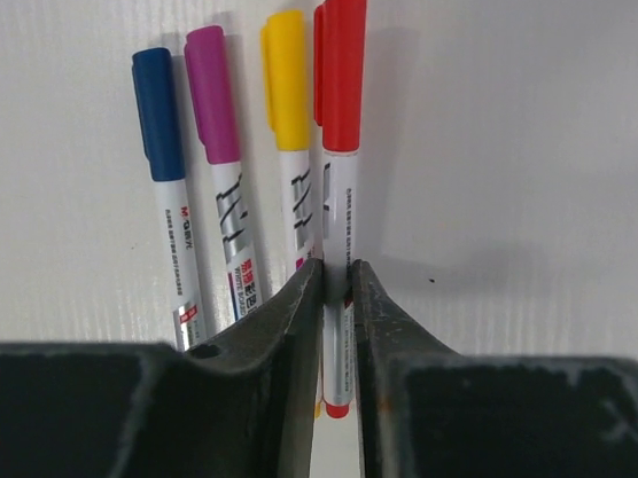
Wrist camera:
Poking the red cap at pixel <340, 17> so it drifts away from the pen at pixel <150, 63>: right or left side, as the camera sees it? Left.
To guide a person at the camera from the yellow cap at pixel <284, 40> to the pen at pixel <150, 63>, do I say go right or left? Left.
